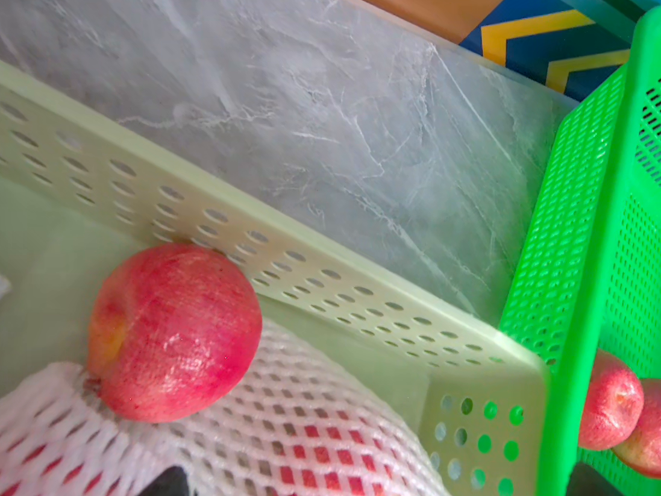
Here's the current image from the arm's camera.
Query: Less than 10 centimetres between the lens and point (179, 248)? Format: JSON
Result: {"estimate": false}
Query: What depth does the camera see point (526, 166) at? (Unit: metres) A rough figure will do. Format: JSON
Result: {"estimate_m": 0.32}
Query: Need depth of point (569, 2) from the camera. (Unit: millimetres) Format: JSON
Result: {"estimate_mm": 292}
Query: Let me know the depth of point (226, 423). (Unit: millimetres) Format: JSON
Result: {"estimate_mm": 168}
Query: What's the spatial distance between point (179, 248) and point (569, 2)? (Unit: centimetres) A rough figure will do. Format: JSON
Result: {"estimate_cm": 32}
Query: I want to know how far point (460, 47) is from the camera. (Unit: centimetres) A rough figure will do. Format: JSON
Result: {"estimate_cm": 33}
